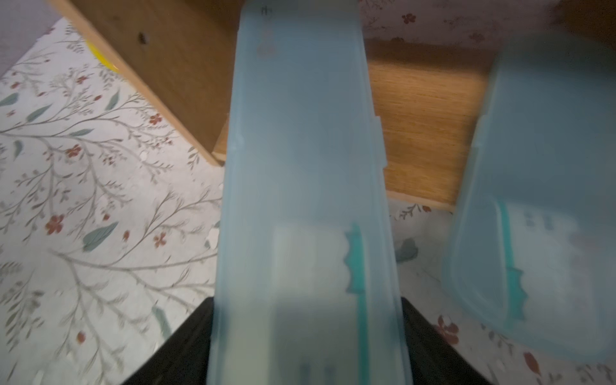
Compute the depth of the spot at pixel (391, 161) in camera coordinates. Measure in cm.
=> 16.9 cm
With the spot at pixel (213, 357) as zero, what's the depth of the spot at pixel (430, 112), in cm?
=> 10.8 cm
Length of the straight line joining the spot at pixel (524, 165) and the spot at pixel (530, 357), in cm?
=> 11.4 cm
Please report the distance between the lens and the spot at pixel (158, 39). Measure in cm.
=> 12.2 cm
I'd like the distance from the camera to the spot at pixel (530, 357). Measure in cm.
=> 13.5 cm
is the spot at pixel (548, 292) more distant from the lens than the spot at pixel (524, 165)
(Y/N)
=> N
